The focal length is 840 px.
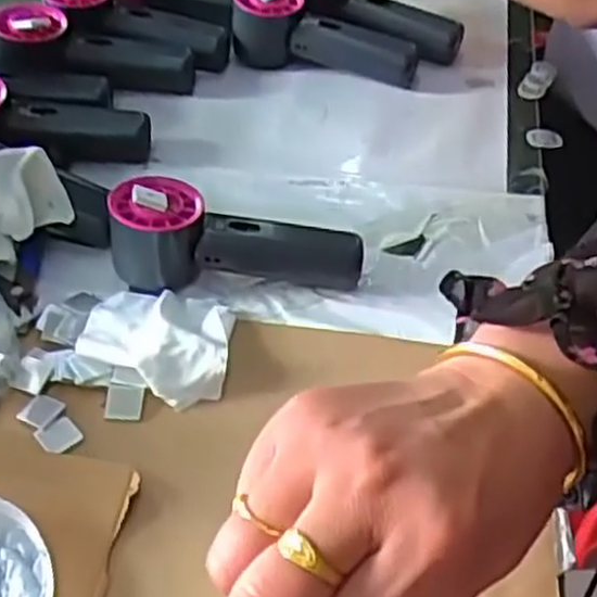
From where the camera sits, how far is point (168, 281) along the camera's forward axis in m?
0.527

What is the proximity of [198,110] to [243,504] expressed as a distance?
0.501 metres

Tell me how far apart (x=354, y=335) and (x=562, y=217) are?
0.404 meters

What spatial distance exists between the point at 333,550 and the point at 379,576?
0.55 inches

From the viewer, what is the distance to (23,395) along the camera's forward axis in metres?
0.475

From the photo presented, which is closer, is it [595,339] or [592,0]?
[595,339]

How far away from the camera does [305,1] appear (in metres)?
0.726

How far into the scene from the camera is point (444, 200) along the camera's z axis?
24.07 inches

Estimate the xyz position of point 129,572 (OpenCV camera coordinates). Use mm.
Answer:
(-83, 134, 403)

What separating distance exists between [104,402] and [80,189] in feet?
0.519

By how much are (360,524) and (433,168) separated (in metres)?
0.447

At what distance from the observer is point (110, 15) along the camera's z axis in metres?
0.721

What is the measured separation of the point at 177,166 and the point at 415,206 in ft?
0.586

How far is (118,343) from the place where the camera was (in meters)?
0.480

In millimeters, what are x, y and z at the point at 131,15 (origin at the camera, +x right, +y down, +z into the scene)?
(-142, -240, 727)

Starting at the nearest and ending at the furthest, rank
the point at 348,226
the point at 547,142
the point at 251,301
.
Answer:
the point at 251,301
the point at 348,226
the point at 547,142

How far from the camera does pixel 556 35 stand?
0.766m

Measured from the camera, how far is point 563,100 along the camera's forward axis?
794 mm

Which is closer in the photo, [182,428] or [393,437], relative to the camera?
[393,437]

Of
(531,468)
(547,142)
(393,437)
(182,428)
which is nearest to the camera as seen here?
(393,437)

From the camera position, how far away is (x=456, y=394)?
0.278 m

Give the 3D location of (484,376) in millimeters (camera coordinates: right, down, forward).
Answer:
(63, 26, 287)
